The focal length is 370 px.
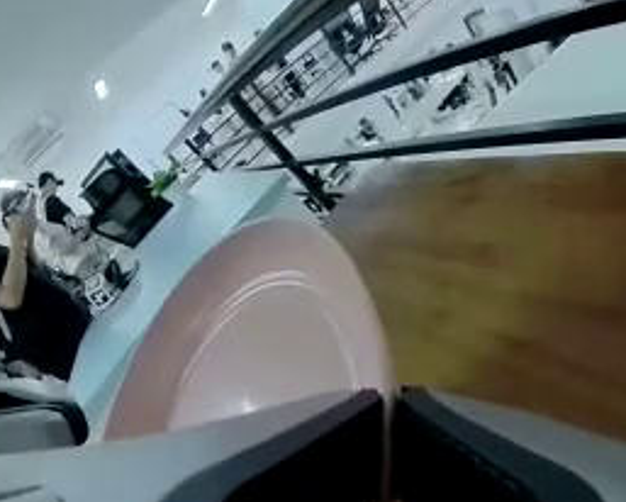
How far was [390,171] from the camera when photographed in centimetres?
51.2

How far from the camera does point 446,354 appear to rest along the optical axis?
0.252 meters

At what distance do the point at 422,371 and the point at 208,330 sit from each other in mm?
152

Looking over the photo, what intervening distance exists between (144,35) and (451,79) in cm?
411.1

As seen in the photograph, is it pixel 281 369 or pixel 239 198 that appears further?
pixel 239 198

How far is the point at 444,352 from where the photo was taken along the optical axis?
255mm

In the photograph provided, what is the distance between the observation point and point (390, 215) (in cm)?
43.3

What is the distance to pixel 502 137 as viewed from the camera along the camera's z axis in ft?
1.815

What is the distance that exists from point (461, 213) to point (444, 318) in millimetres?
121

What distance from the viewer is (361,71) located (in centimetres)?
472.9

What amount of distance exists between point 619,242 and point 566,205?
62 millimetres

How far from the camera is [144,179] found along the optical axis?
236.6 centimetres

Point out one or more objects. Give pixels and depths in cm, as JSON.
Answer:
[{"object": "pink plate", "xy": [237, 344], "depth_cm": 21.8}]

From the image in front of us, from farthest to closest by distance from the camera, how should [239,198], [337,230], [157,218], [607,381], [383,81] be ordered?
1. [157,218]
2. [239,198]
3. [383,81]
4. [337,230]
5. [607,381]

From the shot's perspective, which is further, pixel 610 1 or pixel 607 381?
pixel 610 1

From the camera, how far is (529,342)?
0.209 meters

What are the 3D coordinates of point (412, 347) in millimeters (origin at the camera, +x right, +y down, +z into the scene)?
(77, 78, 281)

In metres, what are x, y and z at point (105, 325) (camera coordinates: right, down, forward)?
(-0.640, 0.233, 1.109)
